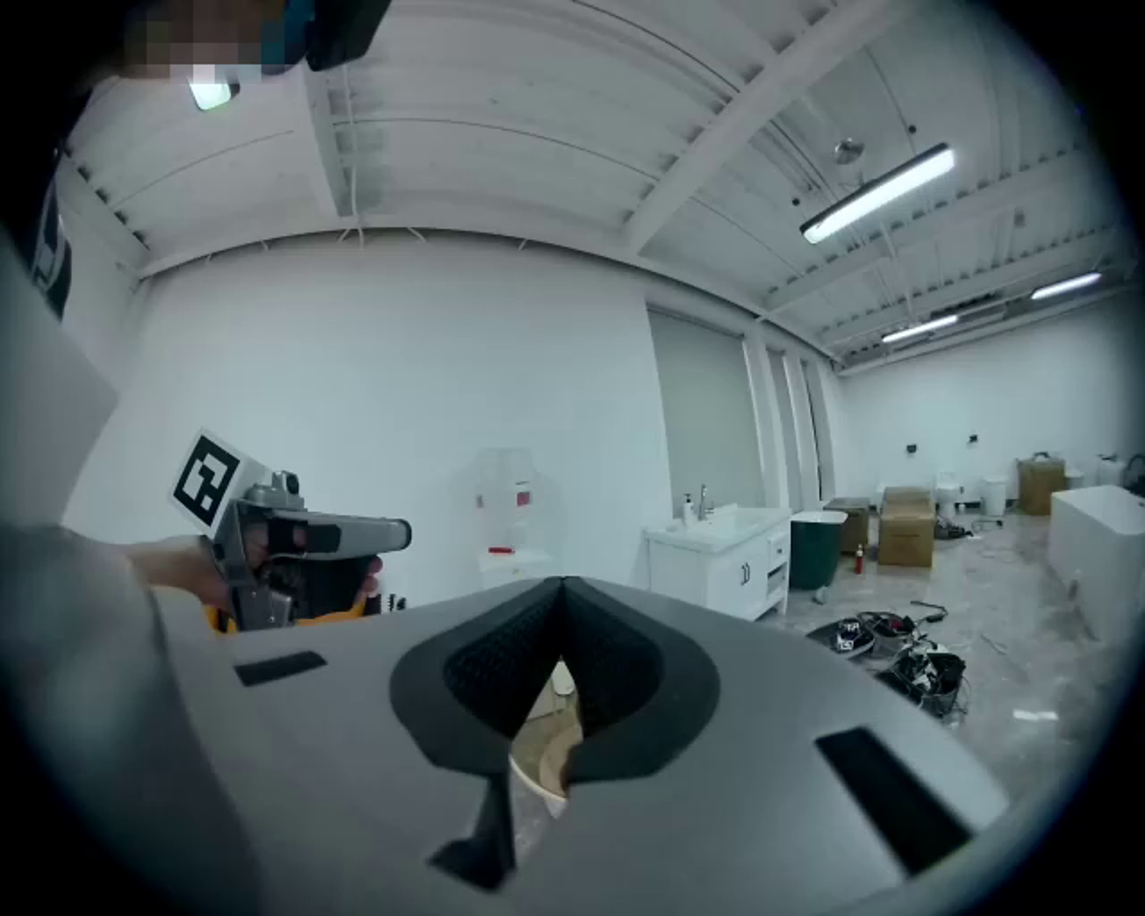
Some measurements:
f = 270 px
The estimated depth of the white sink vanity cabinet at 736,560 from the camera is 1309 millimeters.
